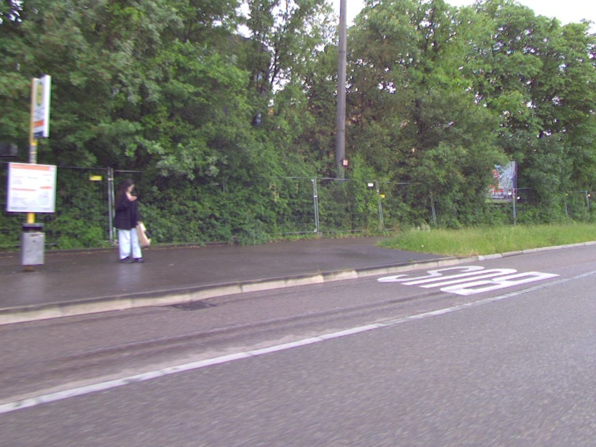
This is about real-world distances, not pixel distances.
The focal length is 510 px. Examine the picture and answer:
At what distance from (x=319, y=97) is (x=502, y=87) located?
1484 centimetres

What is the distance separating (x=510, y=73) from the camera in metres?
28.4

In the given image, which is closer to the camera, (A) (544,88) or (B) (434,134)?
(B) (434,134)

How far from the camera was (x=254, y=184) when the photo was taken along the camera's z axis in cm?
1569

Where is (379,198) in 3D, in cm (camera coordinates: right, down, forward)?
(306, -93, 1954)

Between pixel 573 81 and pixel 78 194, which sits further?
pixel 573 81

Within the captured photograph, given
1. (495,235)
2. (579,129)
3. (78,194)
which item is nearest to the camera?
(78,194)

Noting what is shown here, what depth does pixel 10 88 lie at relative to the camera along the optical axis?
9.41 meters

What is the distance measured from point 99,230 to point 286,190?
246 inches

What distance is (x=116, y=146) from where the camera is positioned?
41.3 feet

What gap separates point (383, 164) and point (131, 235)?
44.7 feet

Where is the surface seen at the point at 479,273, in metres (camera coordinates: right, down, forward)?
(3.92, 1.03, 11.36)

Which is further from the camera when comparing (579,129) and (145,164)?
(579,129)

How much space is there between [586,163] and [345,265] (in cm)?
2687

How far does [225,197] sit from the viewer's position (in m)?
14.8

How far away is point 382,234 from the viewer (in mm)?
18981

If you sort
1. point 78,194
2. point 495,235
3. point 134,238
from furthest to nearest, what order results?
point 495,235, point 78,194, point 134,238

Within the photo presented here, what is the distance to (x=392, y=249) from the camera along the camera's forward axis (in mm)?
14061

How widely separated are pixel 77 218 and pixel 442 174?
14358 millimetres

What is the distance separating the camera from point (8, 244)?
36.7 ft

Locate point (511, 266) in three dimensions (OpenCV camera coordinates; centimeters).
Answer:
(506, 98, 1249)

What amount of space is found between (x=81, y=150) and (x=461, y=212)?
678 inches

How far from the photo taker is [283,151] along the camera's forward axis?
1708cm
